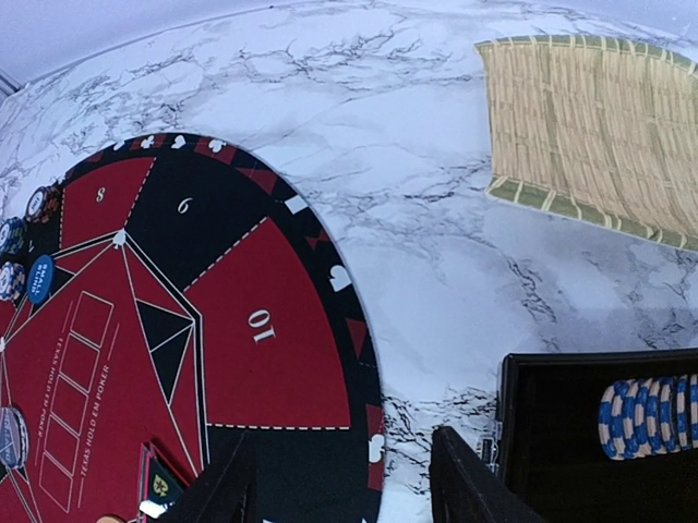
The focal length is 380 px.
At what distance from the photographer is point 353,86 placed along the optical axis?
266 mm

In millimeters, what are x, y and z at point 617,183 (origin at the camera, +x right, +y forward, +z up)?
(167, 181, 46)

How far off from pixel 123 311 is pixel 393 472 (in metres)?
0.21

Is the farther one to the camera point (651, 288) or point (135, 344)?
point (135, 344)

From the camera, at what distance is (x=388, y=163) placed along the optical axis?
236 mm

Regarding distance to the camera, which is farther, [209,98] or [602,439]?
[209,98]

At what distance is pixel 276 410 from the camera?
0.20 m

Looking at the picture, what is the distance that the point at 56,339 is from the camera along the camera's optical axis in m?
0.26

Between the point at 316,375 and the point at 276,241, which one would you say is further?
the point at 276,241

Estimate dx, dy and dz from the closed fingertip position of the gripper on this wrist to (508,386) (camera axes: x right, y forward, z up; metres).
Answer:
(0.073, 0.055, -0.004)

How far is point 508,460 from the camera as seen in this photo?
0.13 metres

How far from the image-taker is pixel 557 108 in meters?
0.20

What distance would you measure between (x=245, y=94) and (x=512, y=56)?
212mm

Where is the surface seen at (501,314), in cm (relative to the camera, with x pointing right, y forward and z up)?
(8.7, 18.9, -3.0)

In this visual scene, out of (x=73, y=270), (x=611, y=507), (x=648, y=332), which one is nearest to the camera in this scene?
(x=611, y=507)

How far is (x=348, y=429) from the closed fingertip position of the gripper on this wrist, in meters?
0.10

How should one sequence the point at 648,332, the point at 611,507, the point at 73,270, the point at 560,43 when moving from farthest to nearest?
the point at 73,270, the point at 560,43, the point at 648,332, the point at 611,507

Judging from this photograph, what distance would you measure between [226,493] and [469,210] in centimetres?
19.3

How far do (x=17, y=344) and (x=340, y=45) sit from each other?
413 mm

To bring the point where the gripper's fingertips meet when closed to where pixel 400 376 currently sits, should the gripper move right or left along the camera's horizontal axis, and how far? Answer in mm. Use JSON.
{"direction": "right", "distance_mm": 31}

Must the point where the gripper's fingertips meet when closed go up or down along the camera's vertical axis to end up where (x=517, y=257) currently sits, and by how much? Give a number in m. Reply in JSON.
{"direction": "up", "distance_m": 0.053}

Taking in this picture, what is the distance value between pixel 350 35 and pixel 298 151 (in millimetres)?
131

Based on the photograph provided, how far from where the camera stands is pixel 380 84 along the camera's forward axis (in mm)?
261

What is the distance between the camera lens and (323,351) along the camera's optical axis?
0.20 metres

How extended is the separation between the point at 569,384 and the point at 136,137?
382mm

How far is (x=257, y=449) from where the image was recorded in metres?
0.19

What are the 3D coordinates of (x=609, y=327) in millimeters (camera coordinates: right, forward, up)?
(149, 170, -38)
